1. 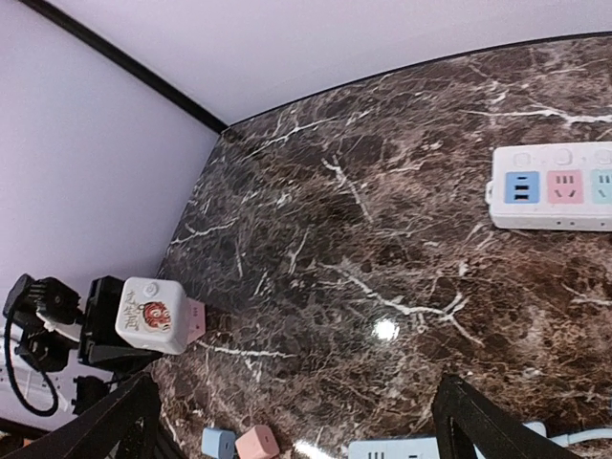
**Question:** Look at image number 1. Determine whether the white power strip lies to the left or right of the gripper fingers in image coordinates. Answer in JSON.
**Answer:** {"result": "right"}

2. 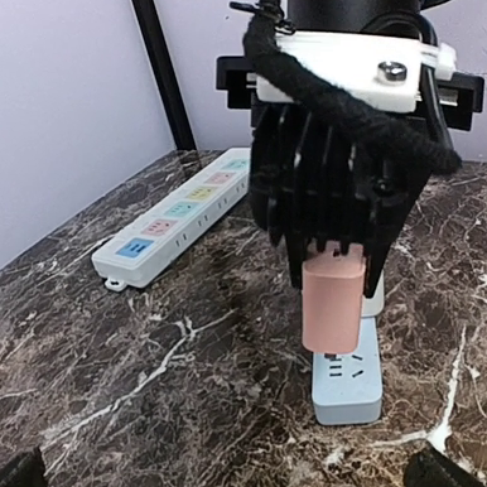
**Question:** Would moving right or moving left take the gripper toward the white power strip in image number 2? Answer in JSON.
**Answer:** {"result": "left"}

